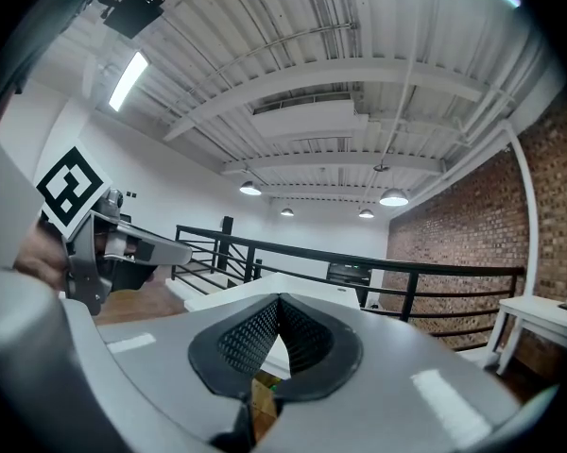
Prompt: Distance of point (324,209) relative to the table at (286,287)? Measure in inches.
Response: 214.9 inches.

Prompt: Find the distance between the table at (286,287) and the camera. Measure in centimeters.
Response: 80.9 centimeters.

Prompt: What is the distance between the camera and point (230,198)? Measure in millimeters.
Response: 4526 millimeters.

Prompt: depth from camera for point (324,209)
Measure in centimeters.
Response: 587.5 centimeters.

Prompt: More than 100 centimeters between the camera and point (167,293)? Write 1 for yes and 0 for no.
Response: 1

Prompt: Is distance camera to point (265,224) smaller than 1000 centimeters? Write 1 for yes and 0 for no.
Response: 1

